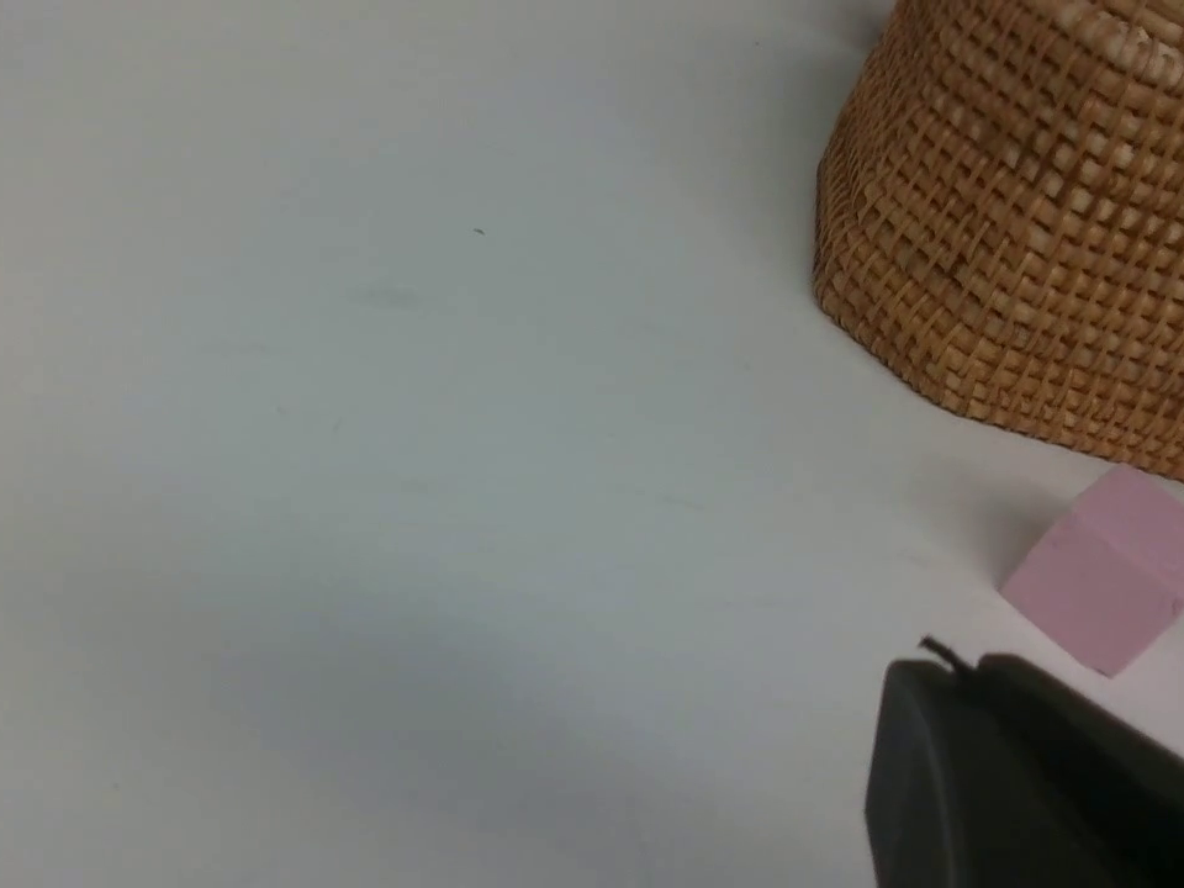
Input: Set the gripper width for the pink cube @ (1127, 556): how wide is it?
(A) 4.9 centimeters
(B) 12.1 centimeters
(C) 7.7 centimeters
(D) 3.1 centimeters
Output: A
